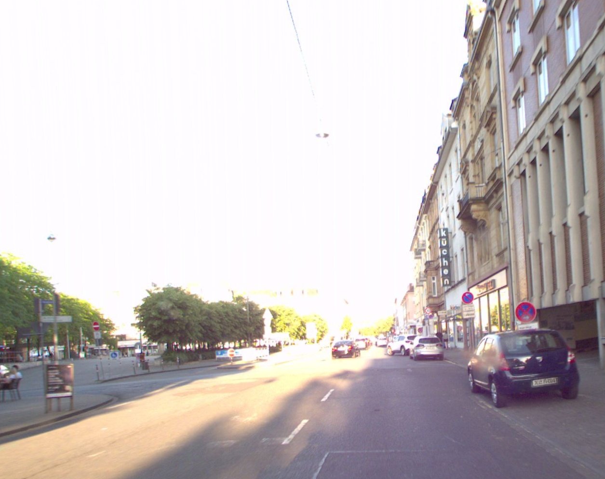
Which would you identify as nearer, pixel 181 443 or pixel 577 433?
pixel 577 433

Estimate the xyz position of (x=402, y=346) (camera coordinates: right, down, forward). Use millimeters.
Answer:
(7942, 8230, 35270)

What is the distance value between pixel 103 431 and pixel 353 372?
1235cm

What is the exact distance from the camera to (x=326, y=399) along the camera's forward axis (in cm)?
1102

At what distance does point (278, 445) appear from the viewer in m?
6.44

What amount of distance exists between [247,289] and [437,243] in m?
29.8

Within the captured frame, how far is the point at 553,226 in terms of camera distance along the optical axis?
1558 centimetres

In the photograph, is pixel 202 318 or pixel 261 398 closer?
pixel 261 398

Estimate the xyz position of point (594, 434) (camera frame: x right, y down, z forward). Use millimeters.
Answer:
(4086, 2631, 5659)

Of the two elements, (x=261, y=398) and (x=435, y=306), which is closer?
(x=261, y=398)

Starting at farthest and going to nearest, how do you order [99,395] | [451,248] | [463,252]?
1. [451,248]
2. [463,252]
3. [99,395]

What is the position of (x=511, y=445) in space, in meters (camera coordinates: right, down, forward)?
(2.85, 2.73, 5.65)

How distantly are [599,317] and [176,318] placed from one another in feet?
118

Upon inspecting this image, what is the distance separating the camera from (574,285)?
13783mm

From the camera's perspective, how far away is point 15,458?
296 inches

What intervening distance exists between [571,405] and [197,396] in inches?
430

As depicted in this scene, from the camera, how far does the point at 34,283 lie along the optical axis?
62.3m

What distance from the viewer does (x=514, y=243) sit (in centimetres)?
2085

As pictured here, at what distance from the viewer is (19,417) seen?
40.5 ft

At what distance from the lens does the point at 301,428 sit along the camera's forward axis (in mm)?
7595

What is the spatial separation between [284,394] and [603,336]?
30.8 feet

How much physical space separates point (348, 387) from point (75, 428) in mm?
7070

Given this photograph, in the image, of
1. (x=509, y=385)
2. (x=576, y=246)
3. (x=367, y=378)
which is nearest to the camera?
(x=509, y=385)
